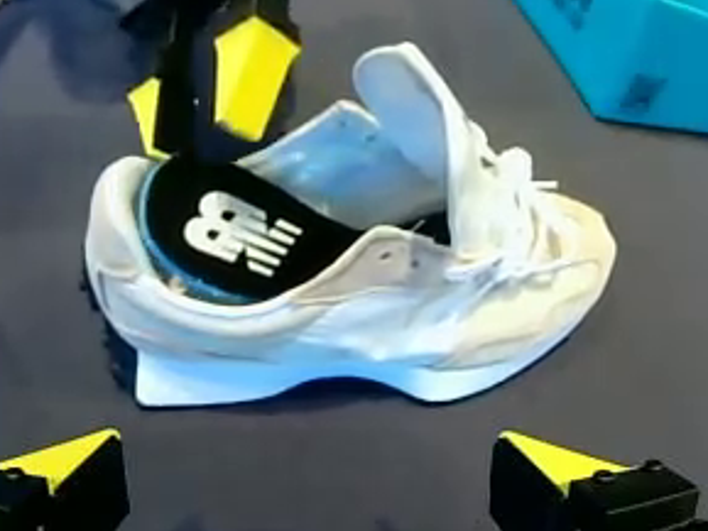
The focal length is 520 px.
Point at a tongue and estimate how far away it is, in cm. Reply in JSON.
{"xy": [415, 106], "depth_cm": 19.0}
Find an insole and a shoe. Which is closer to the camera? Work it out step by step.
Insole: pixel (231, 233), depth ≈ 20.7 cm
Shoe: pixel (383, 250), depth ≈ 18.6 cm
Comparison: 18.6 < 20.7
Answer: shoe
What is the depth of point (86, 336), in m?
0.275
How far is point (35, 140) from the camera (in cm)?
36.7
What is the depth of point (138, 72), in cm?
42.1
